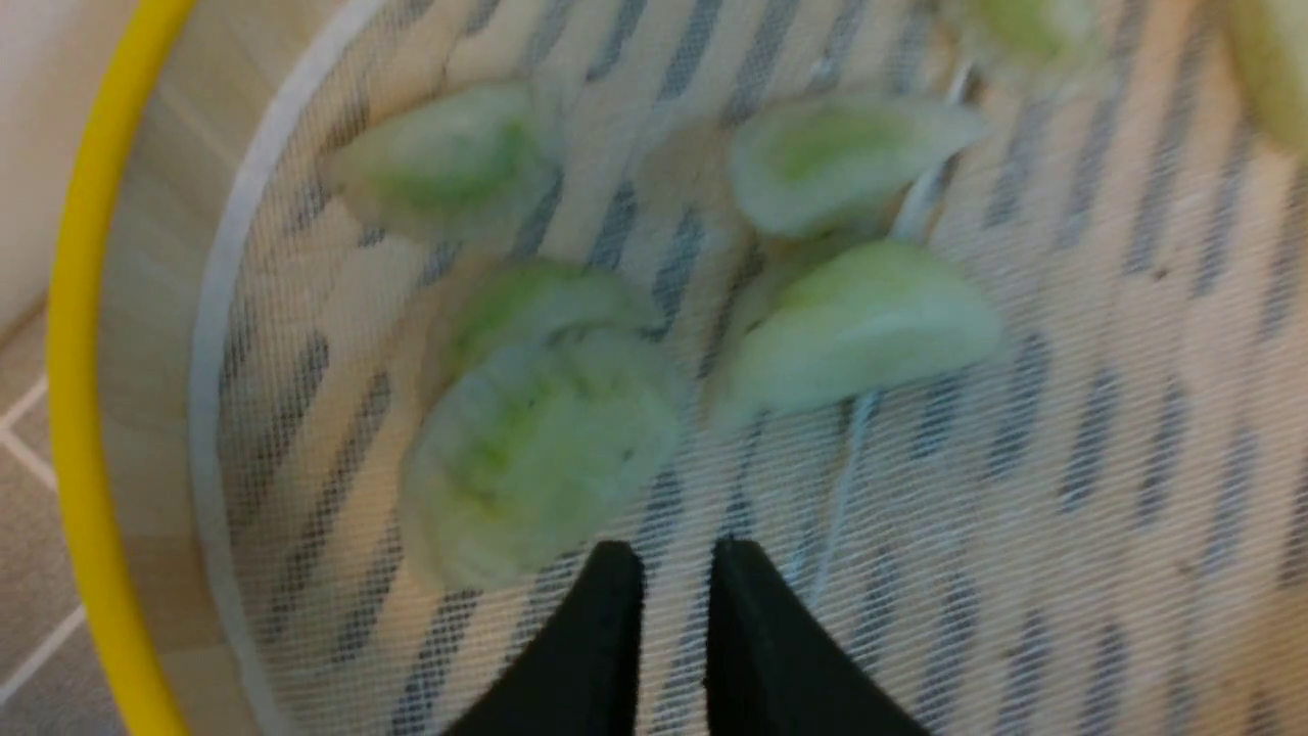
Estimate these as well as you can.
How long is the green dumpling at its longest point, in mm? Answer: approximately 57 mm
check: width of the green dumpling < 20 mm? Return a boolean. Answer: false
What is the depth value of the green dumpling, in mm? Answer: approximately 152 mm
